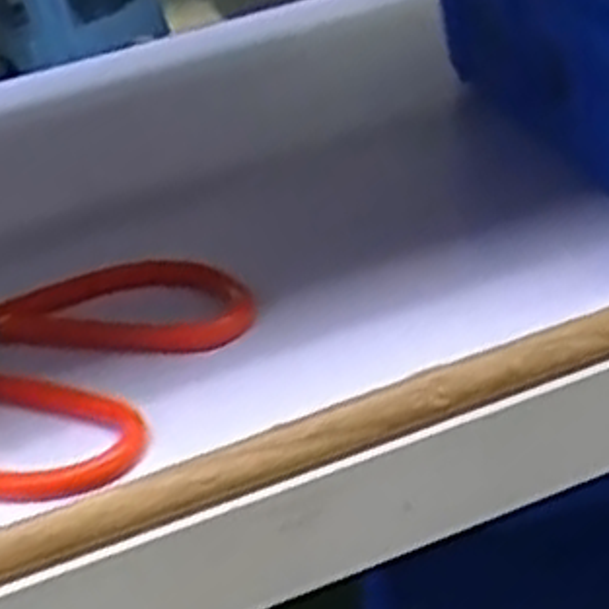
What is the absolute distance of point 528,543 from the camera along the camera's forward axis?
0.599m

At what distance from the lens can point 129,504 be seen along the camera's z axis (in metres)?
0.345

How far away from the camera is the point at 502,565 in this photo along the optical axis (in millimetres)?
608

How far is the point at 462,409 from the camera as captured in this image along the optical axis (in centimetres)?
36.9

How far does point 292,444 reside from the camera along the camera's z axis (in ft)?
1.158

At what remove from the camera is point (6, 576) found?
344 mm

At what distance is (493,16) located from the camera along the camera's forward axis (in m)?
0.460

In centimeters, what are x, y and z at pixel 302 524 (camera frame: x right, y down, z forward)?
(0.0, 10.2, 62.6)

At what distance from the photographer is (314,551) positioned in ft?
2.044

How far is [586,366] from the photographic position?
380 mm

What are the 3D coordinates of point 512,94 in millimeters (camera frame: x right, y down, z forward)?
(74, -75, 474)

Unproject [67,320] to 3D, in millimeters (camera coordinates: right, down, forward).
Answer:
(-69, 5, 405)
